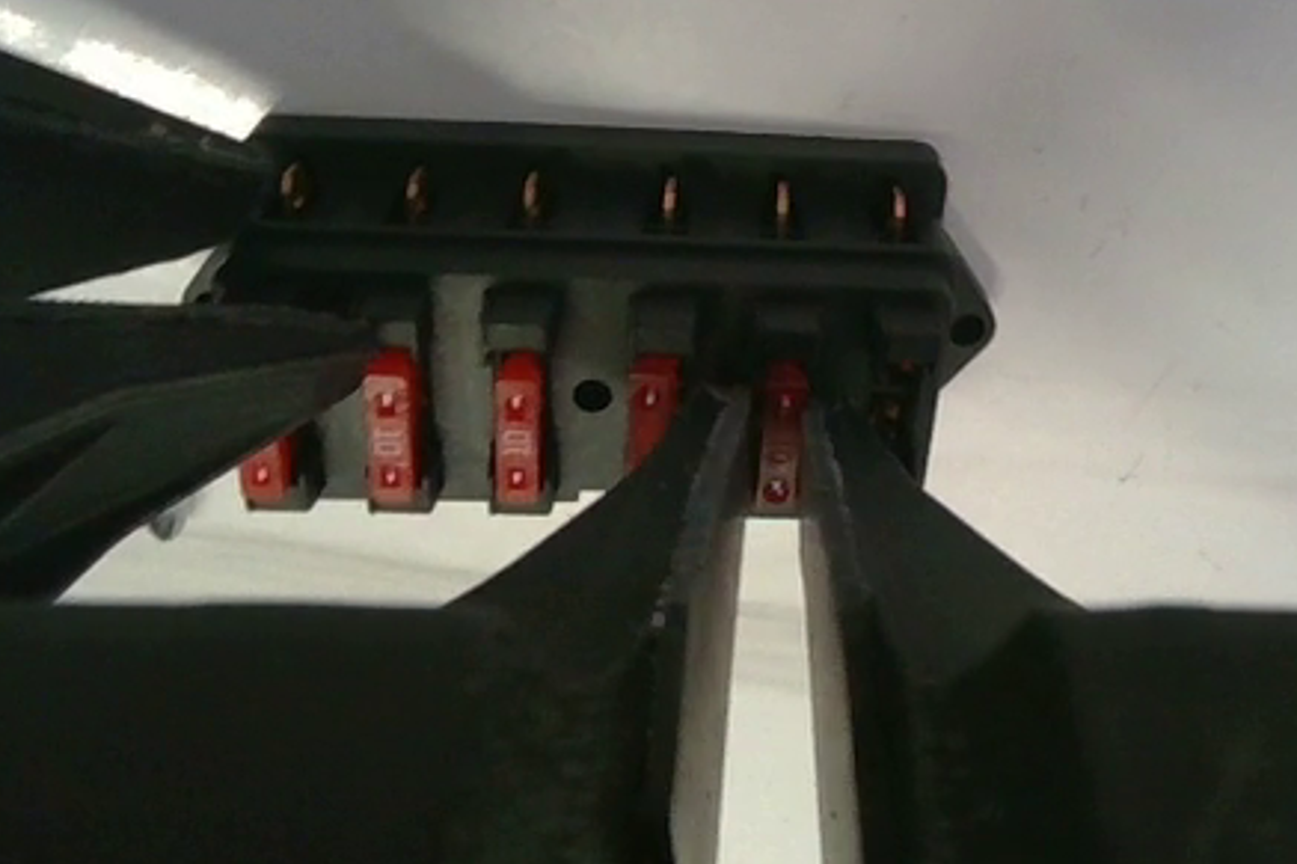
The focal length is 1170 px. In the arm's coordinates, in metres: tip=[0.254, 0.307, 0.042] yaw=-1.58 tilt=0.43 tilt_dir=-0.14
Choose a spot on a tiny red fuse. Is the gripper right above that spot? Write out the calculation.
Tiny red fuse: at (787, 384)
Where the gripper would land: (747, 413)
Gap right in the image ≈ 0.005 m
Gap up in the image ≈ 0.005 m
Image right, in the arm's axes = (cos(yaw), sin(yaw)) = (cos(-1.58), sin(-1.58)) = (-0.009, -1.000)
Image up, in the arm's axes = (-sin(yaw), cos(yaw)) = (1.000, -0.009)
Move = gap right · image right + gap up · image up = 0.005 · (-0.009, -1.000) + 0.005 · (1.000, -0.009) = (0.005, -0.005) m
New position = tip + move = (0.254, 0.307) + (0.005, -0.005) = (0.259, 0.302) m
Distance to move = √(0.005² + (-0.005)²) = 0.007 m
Lined up (within 0.02 m)? 0.007 < 0.02, so yes
